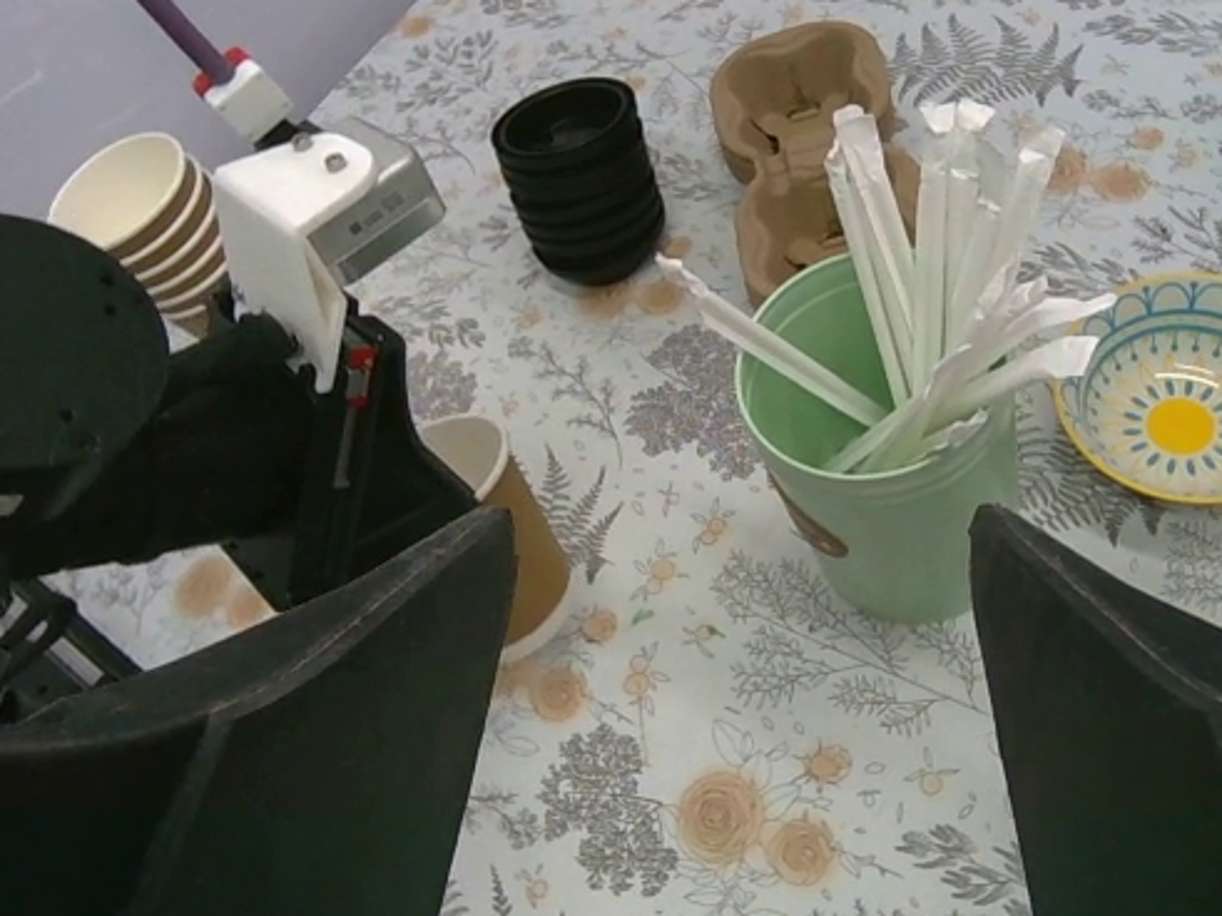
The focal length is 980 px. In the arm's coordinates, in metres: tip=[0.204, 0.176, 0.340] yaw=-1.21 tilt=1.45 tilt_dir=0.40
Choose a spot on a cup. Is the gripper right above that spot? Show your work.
Cup: pixel (887, 533)
Going straight down, the gripper lands at: (945, 851)
Error right in the image ≈ -0.003 m
Error up in the image ≈ 0.099 m
Image right, in the arm's axes = (cos(yaw), sin(yaw)) = (cos(-1.21), sin(-1.21)) = (0.353, -0.936)
Image up, in the arm's axes = (-sin(yaw), cos(yaw)) = (0.936, 0.353)
Move = error right * image right + error up * image up = -0.003 * (0.353, -0.936) + 0.099 * (0.936, 0.353) = (0.092, 0.038) m
New position = tip + move = (0.204, 0.176) + (0.092, 0.038) = (0.296, 0.214) m
Length of the move = sqrt(0.092^2 + 0.038^2) = 0.100 m
Lined up (within 0.02 m)? 0.100 >= 0.02, so no
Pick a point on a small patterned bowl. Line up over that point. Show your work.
Small patterned bowl: pixel (1208, 397)
Going straight down, the gripper lands at: (945, 851)
Error right in the image ≈ 0.149 m
Error up in the image ≈ 0.199 m
Image right, in the arm's axes = (cos(yaw), sin(yaw)) = (cos(-1.21), sin(-1.21)) = (0.353, -0.936)
Image up, in the arm's axes = (-sin(yaw), cos(yaw)) = (0.936, 0.353)
Move = error right * image right + error up * image up = 0.149 * (0.353, -0.936) + 0.199 * (0.936, 0.353) = (0.239, -0.069) m
New position = tip + move = (0.204, 0.176) + (0.239, -0.069) = (0.443, 0.107) m
Length of the move = sqrt(0.239^2 + (-0.069)^2) = 0.249 m
Already lined up (within 0.02 m)? 0.249 >= 0.02, so no
